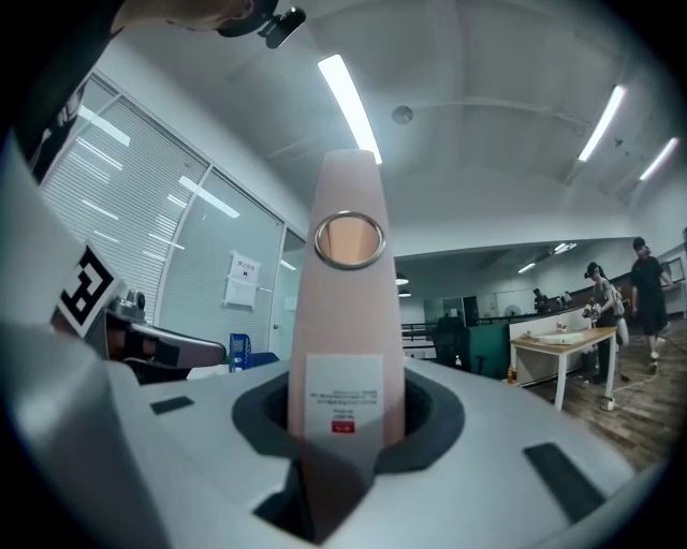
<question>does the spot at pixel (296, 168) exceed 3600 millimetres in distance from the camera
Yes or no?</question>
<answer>no</answer>
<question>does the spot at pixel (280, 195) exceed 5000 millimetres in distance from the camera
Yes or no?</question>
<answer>no</answer>
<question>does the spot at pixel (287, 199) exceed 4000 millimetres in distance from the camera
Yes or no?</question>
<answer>no</answer>
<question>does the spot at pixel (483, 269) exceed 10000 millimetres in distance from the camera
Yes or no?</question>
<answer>no</answer>
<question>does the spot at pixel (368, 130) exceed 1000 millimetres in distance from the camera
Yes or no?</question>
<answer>yes</answer>
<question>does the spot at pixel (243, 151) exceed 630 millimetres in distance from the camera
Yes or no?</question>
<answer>yes</answer>
